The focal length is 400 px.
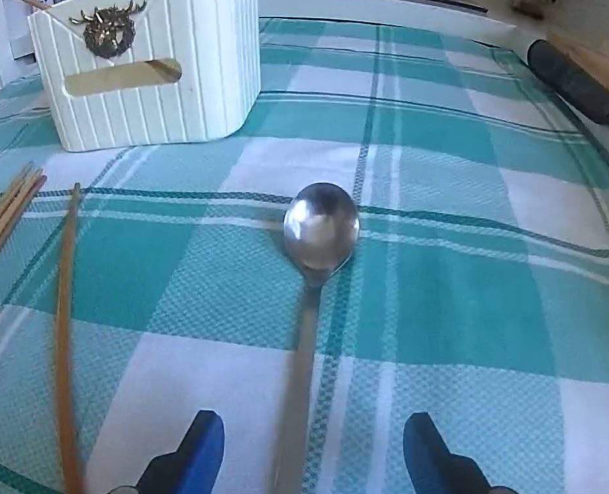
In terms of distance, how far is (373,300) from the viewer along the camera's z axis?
17.1 cm

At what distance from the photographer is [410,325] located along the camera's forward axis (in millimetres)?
161

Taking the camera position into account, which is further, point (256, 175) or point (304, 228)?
point (256, 175)

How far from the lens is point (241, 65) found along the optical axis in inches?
10.53

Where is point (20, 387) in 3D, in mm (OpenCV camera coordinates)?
(-124, 55, 133)

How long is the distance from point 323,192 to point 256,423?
0.106 meters

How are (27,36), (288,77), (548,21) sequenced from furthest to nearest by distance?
(548,21) > (27,36) > (288,77)

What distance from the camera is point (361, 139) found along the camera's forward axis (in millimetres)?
280

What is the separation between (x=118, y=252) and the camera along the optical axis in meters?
0.193

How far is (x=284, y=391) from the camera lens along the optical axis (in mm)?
139

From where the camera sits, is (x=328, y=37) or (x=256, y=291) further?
(x=328, y=37)

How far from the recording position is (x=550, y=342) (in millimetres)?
153

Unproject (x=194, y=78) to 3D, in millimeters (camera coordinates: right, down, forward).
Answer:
(-72, -114, 243)

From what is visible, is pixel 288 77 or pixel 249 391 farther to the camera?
pixel 288 77

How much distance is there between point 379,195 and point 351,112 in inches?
4.69

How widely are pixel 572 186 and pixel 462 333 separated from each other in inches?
7.21

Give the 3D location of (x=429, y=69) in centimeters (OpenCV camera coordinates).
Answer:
(14.4, -21.5, 42.7)

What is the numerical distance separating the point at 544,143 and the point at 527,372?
9.48 inches

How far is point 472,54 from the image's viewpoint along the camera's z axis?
510 millimetres

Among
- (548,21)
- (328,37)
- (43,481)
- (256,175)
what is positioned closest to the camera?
(43,481)

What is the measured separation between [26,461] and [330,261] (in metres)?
0.157

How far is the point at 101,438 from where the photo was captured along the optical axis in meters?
0.121

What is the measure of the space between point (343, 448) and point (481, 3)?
1087 millimetres
